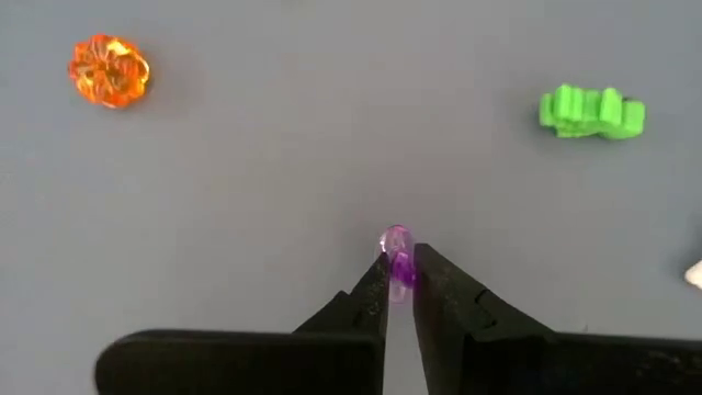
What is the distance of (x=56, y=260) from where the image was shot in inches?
4.79

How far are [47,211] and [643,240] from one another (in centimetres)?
20.8

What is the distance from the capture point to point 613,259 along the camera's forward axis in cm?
12.1

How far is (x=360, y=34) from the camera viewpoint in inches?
4.97

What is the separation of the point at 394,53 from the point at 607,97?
69 millimetres

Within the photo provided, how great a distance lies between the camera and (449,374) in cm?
6.7

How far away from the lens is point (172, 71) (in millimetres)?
126

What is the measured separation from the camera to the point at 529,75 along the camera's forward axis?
12.5 centimetres

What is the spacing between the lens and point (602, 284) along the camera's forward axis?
0.121 m

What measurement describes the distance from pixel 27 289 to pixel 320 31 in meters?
0.136

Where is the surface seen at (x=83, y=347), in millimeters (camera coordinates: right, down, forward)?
(-92, 50, 120)

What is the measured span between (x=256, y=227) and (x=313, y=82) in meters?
0.054

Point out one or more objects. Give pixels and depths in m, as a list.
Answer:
- small purple trinket (396,244): 0.119 m

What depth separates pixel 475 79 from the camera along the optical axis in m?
0.125

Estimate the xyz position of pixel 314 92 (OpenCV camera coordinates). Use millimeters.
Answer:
(-14, -38, 125)
